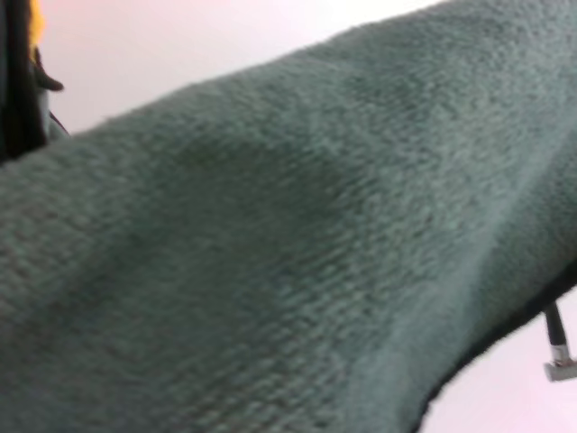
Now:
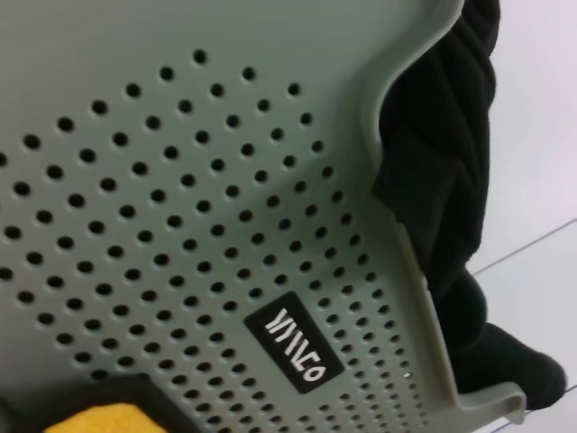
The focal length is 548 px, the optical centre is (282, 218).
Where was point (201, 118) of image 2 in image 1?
out of view
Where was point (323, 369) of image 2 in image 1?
out of view
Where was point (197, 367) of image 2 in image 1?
out of view
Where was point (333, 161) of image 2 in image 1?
out of view
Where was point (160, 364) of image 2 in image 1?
out of view
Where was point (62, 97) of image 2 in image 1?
out of view
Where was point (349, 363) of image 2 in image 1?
out of view
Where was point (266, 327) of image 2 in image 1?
out of view
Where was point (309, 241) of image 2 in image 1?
out of view
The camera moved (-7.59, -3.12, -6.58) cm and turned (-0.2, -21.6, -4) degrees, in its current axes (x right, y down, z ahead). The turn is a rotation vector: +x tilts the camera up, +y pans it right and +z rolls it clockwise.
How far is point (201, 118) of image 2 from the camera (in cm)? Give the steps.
In image 1: out of view, so can't triangulate
Depth by eye ≈ 15.2 cm
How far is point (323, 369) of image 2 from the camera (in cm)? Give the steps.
In image 1: out of view, so can't triangulate
Depth by eye ≈ 22.4 cm
